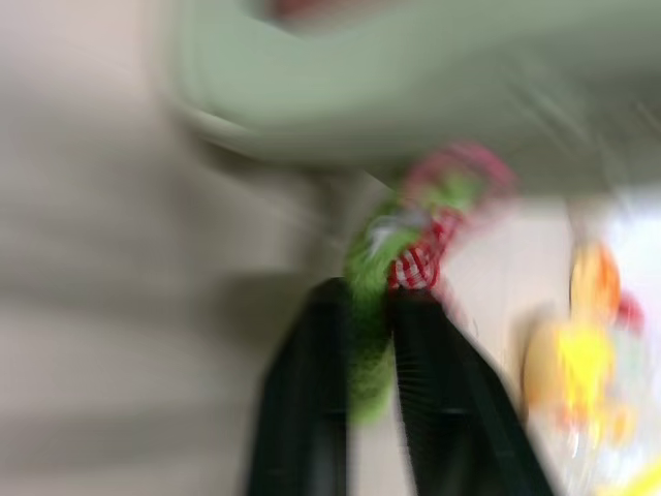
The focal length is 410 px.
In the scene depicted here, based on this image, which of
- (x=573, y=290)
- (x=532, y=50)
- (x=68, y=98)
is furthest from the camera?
(x=573, y=290)

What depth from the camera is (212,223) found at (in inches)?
4.27

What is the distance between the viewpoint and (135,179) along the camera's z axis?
0.314ft

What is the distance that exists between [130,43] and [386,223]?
0.075 metres

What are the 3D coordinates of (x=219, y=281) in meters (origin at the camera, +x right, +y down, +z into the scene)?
(-0.028, 0.009, 0.109)

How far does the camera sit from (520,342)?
0.855ft

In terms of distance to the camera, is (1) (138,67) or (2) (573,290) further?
(2) (573,290)

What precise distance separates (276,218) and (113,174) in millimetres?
47

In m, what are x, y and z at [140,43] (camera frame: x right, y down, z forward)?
(-0.045, -0.049, 0.098)

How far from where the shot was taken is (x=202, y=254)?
0.348 feet

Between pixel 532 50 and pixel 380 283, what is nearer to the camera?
pixel 532 50

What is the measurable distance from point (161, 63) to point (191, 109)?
13 millimetres

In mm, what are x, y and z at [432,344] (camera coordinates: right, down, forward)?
(19, 18, 74)

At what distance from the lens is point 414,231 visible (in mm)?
94

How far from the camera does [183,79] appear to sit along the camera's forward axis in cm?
10.0

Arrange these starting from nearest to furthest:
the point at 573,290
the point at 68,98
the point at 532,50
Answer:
the point at 532,50
the point at 68,98
the point at 573,290

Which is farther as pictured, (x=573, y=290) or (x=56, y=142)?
(x=573, y=290)

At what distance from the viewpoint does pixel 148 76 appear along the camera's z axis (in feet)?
0.324

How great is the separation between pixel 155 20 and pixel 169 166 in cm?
3.7

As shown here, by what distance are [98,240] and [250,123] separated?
4.3 centimetres

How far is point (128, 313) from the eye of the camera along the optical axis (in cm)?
9.3

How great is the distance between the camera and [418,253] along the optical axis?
0.314ft

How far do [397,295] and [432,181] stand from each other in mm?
28
